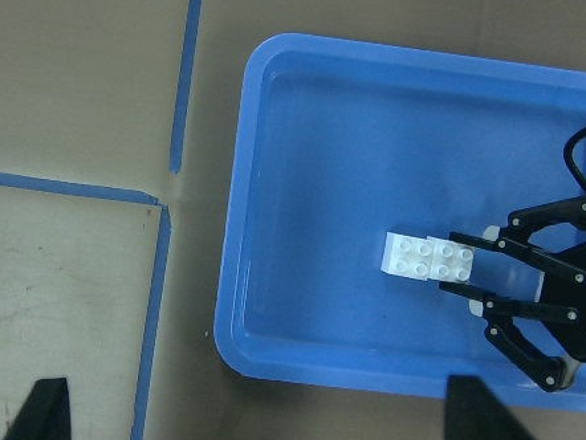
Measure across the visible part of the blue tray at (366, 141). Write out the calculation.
True size ≈ 24.1 cm
Edges: (408, 393), (447, 55)
Size in pixels = √((447 − 408)² + (393 − 55)²) = 340 px
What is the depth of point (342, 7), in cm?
48.6
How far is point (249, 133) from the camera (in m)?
0.444
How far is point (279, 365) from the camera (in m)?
0.428
